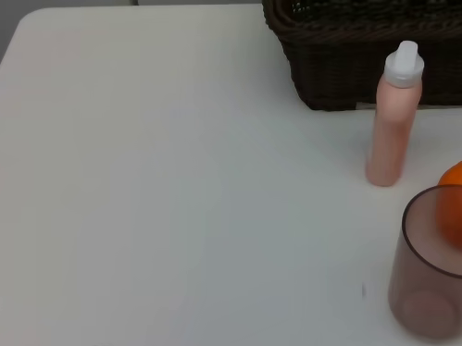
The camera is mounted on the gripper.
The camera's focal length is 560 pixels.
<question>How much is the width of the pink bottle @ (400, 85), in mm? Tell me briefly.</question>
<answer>The pink bottle @ (400, 85) has a width of 29 mm.</answer>
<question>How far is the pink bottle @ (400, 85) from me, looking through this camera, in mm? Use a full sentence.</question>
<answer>The pink bottle @ (400, 85) has a depth from the camera of 412 mm.</answer>
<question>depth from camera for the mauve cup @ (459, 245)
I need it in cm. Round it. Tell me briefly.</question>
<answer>The mauve cup @ (459, 245) sits 38 cm from the camera.</answer>
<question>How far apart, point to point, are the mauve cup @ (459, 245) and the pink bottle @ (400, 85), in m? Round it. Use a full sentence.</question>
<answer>A straight line from the mauve cup @ (459, 245) to the pink bottle @ (400, 85) would be 0.12 m long.</answer>
